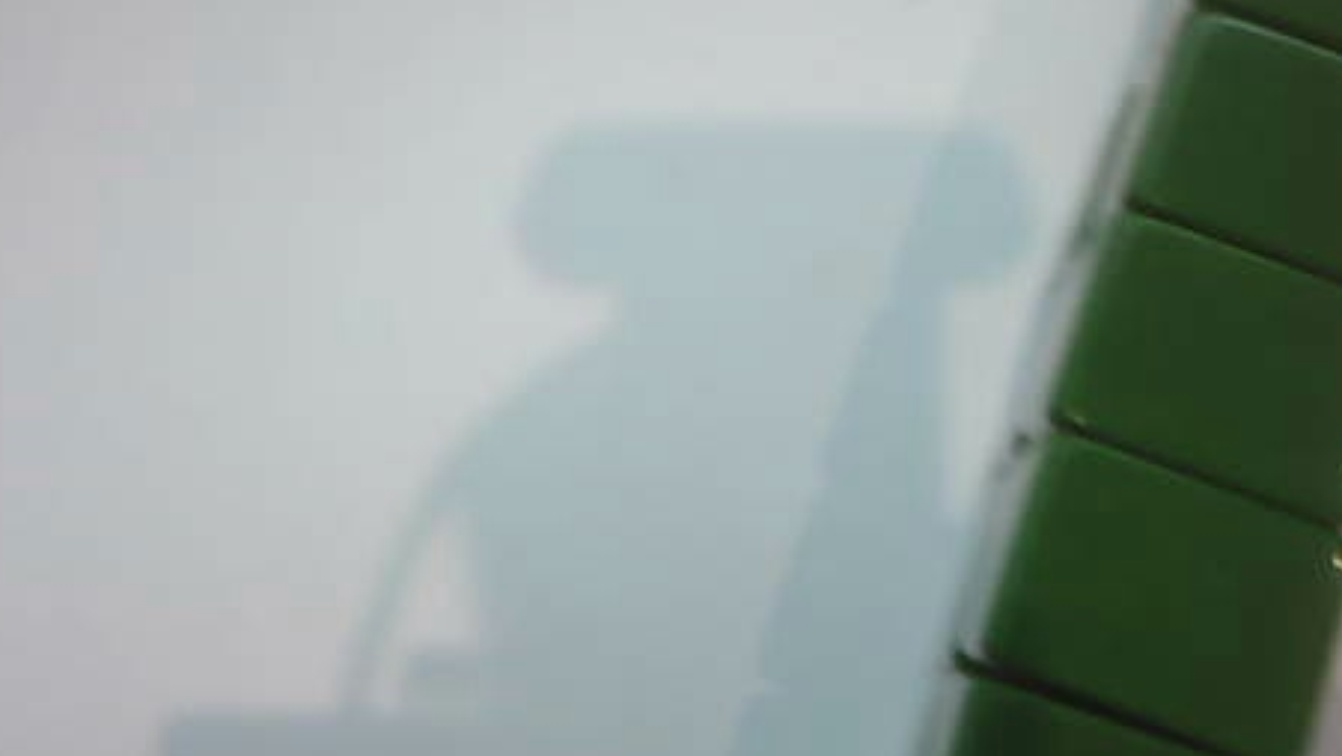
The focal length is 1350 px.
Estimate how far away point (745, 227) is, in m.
0.238
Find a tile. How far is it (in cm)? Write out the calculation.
Location: (1239, 364)
Edge pixels: (1193, 475), (1273, 263)
Size in the image = sqrt((1273 - 1193)**2 + (475 - 263)**2) = 227 px
Real size ~ 3.2 cm
Depth = focal length * real size / size in the image = 1350 * 3.2 / 227 = 19.0 cm
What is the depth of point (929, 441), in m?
0.230
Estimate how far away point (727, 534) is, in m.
0.227
